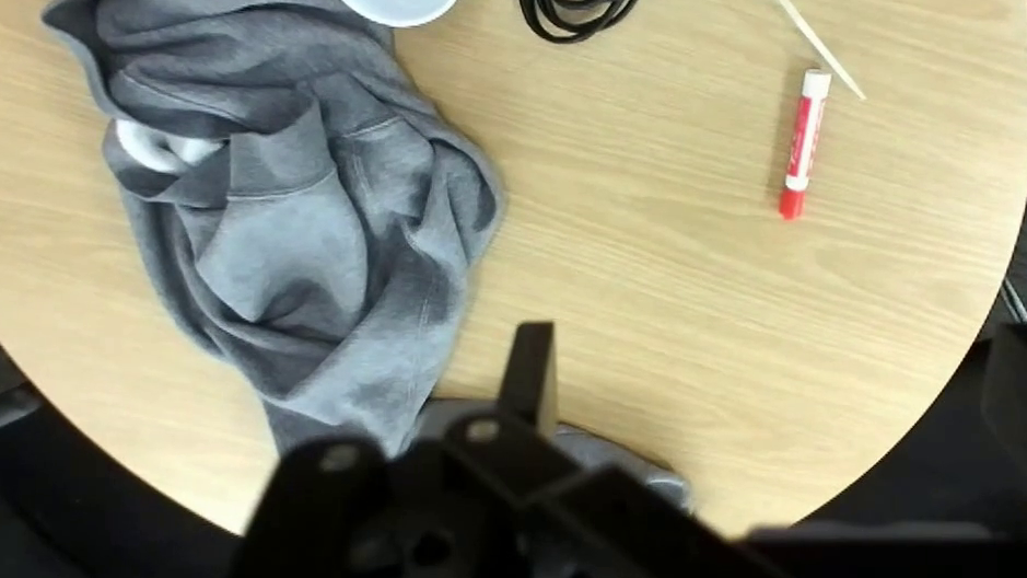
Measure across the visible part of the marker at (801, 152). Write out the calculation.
Real size ≈ 11.9 cm
Endpoints: (787, 219), (819, 71)
Size in the image = √((819 − 787)² + (219 − 71)²) = 151 px
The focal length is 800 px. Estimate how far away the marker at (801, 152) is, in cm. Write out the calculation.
Depth = focal length × real size ÷ size in the image = 800 × 11.9 ÷ 151 = 63.0 cm
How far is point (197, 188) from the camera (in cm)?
58.8
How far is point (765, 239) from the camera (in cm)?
66.9
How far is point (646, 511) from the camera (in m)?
0.091
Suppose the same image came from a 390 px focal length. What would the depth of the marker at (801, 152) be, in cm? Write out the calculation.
Depth = focal length × real size ÷ size in the image = 390 × 11.9 ÷ 151 = 30.7 cm
